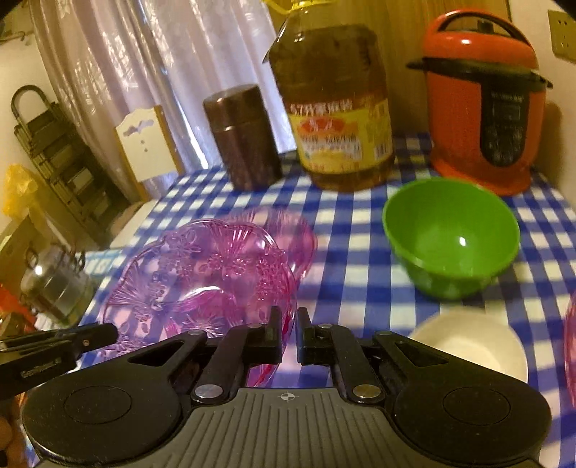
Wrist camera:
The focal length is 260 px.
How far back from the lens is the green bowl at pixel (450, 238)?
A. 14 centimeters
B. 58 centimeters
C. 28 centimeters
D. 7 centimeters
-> C
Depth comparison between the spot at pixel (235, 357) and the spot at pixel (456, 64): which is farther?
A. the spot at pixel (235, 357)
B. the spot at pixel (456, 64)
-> B
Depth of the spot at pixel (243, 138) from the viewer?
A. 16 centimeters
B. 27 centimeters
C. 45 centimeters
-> C
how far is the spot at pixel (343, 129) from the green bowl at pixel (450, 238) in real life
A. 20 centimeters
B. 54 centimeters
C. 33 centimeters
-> A
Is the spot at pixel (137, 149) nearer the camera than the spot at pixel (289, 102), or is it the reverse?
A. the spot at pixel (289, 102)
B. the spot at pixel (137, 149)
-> A
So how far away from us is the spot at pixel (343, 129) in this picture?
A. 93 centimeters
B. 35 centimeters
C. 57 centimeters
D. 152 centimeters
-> B
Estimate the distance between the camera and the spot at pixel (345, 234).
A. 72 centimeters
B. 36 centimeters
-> B
